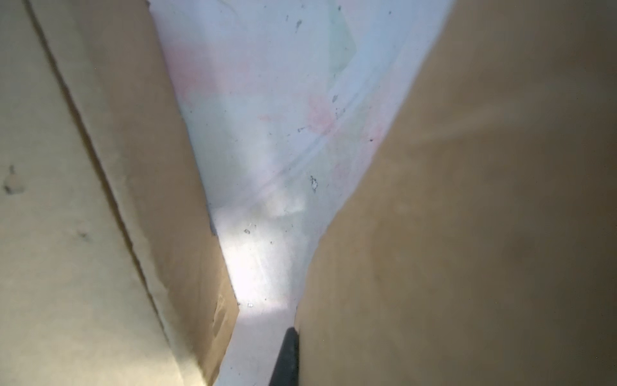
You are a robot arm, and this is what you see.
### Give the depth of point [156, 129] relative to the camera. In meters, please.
The camera is 0.089 m from point [156, 129].

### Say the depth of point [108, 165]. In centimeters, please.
It's 6.8 cm away.

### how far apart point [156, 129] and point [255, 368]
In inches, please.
It comes to 6.2 in.

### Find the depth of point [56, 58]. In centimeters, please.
That's 6.2 cm.

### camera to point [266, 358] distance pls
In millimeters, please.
Around 154 mm.

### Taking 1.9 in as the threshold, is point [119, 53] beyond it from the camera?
yep

